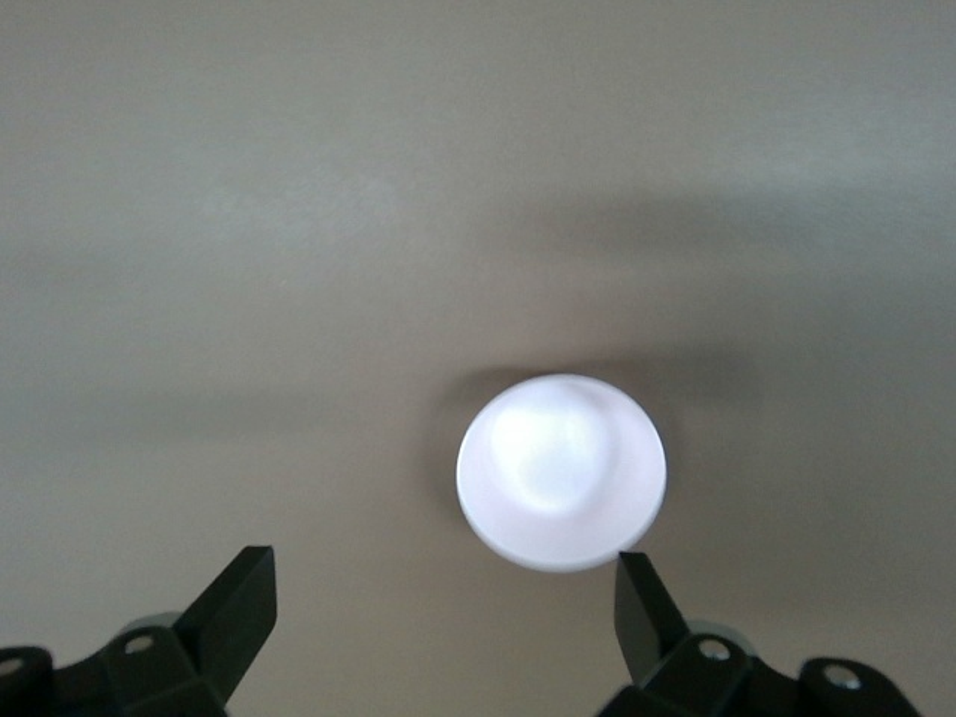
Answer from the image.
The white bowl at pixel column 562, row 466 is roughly 12.1 centimetres across.
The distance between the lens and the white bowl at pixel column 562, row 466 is 37.2 centimetres.
